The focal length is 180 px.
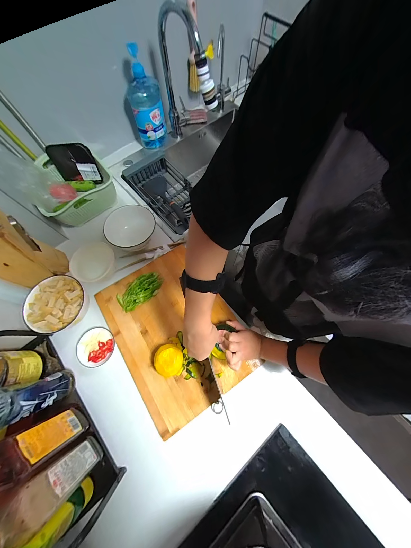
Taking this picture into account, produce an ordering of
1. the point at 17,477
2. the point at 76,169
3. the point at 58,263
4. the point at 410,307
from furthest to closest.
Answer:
1. the point at 76,169
2. the point at 58,263
3. the point at 17,477
4. the point at 410,307

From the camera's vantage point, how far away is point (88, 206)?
1.904ft

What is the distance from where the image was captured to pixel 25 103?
0.65 meters

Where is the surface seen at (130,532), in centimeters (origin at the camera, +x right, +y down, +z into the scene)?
(-15.4, 53.0, 37.9)

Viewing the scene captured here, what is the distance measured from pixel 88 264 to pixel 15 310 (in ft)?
0.67

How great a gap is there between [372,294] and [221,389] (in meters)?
0.40

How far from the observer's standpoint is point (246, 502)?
15.62 inches

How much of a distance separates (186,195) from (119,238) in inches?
13.97

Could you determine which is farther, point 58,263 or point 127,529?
point 58,263

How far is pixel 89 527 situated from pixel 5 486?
15.2 cm

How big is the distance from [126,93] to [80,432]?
94.7 centimetres

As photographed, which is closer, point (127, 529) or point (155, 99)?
point (127, 529)

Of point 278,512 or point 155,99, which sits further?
point 155,99

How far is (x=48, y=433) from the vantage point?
0.35 meters

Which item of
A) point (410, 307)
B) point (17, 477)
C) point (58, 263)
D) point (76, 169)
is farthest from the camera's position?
point (76, 169)

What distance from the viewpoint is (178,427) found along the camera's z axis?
43.3 centimetres

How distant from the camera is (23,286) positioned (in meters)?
0.50

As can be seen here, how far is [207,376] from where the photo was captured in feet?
1.53

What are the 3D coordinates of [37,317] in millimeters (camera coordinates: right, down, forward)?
(-415, 107, 458)

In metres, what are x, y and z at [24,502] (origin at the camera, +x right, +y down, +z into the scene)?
(-0.299, 0.377, 0.305)

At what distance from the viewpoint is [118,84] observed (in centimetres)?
53.9

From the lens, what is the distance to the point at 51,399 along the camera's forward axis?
39.2 centimetres

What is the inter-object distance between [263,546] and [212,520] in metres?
0.10
